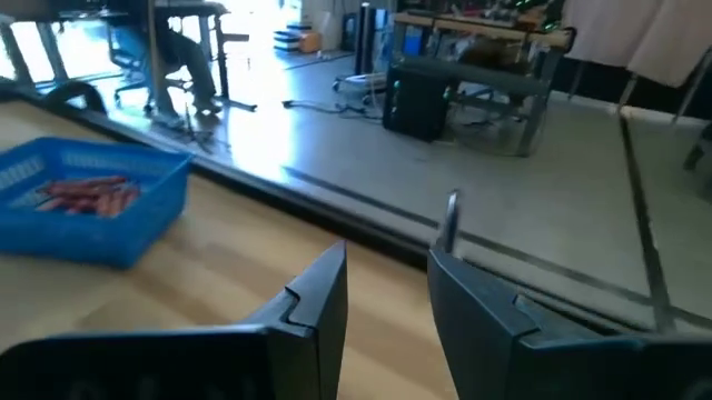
How far from the tips of my gripper is the blue basket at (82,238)?
Answer:
26.3 centimetres
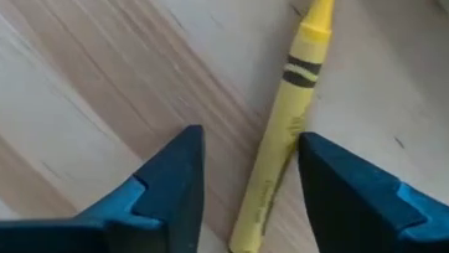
How far from the tips of my gripper is the yellow crayon?
Answer:
3.2 centimetres
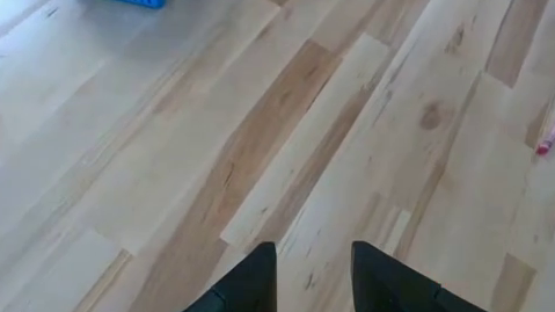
How far from the tips of my gripper is the pink-red crayon?
Answer:
39.4 centimetres
